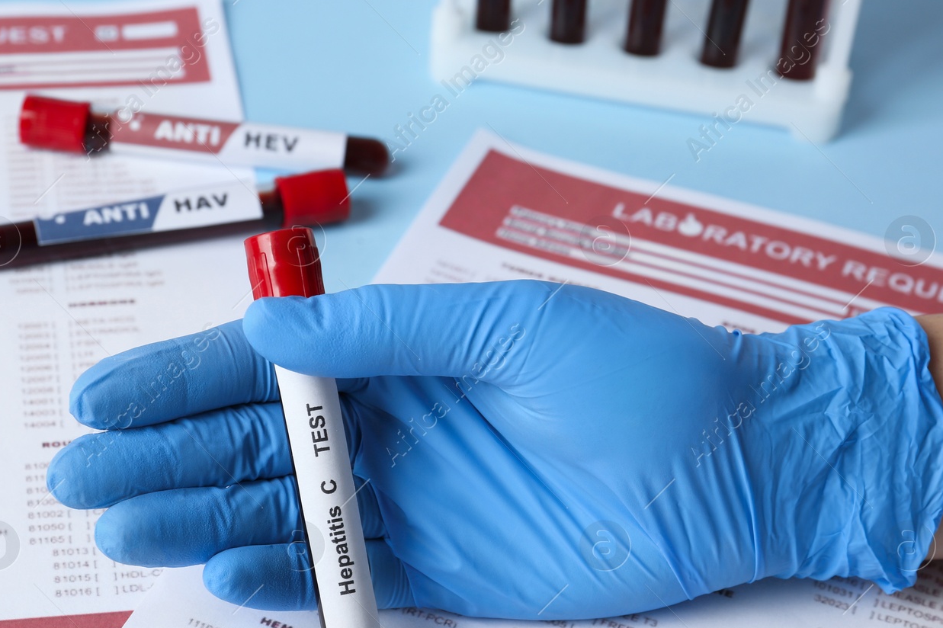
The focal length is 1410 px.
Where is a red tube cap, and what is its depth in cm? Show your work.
Pixel: (283, 263)
Opposite edges: (245, 251), (320, 275)
Size in the image = √((320 - 245)² + (275 - 251)²) = 79 px
Physical size ≈ 1.7 cm
Distance from the camera = focal length × physical size / size in the image = 1410 × 1.7 / 79 = 30.3 cm
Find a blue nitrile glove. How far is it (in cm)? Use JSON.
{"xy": [523, 452], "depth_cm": 34.2}
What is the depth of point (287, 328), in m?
0.306
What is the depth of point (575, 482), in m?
0.336
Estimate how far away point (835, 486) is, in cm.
33.9
